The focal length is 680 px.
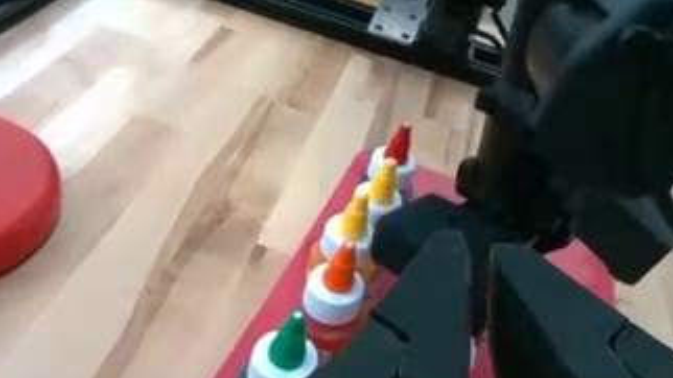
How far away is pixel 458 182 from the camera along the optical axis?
357 mm

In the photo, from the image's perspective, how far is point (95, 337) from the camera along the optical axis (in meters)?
0.390

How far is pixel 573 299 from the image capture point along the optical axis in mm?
78

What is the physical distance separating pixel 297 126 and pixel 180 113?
95mm

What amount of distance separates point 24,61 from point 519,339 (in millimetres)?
571

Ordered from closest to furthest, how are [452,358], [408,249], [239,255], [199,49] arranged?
[452,358]
[408,249]
[239,255]
[199,49]

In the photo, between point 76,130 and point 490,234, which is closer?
point 490,234

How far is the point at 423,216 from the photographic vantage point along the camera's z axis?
308mm

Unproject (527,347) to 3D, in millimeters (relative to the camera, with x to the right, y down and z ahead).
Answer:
(22, 18, 78)

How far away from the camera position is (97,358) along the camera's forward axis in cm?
38.0

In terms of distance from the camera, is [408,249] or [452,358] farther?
[408,249]

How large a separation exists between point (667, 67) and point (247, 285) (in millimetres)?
298

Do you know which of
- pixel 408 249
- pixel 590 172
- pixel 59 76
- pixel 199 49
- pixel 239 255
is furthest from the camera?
pixel 199 49

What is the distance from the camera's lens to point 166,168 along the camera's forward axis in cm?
50.8

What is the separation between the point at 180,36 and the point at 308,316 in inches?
16.18

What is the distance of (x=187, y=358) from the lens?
0.390 m

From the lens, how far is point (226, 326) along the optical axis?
411mm

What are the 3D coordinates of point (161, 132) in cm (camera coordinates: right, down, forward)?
(-13.1, -4.4, 53.8)

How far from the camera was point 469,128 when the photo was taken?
2.115 feet

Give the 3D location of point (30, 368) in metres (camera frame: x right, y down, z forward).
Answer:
(-0.152, 0.090, 0.368)

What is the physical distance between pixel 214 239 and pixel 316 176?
0.351 feet

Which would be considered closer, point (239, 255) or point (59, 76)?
point (239, 255)

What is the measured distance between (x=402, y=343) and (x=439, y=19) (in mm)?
666
